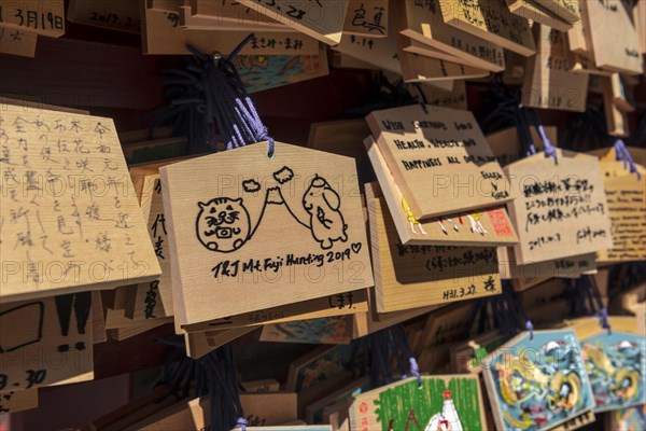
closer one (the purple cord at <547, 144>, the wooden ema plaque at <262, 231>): The wooden ema plaque
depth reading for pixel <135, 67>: 78.0 centimetres
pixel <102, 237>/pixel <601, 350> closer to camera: Pixel <102, 237>
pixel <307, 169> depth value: 74.1 centimetres
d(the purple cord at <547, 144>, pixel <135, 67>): 38.1 centimetres
